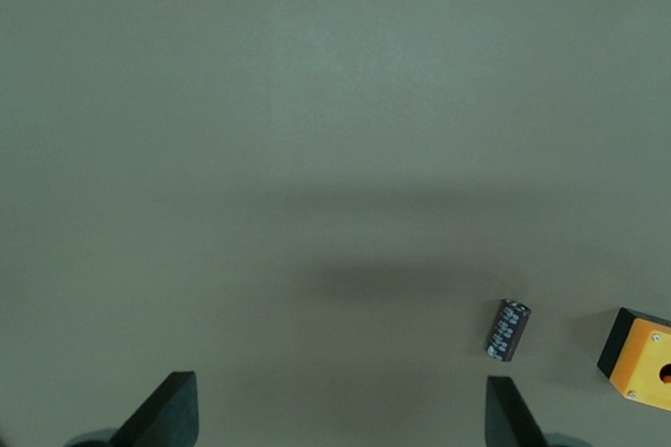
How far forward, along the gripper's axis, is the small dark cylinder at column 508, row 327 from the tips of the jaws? 34.7 centimeters
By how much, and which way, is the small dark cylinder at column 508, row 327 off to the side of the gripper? 15.2 centimeters right
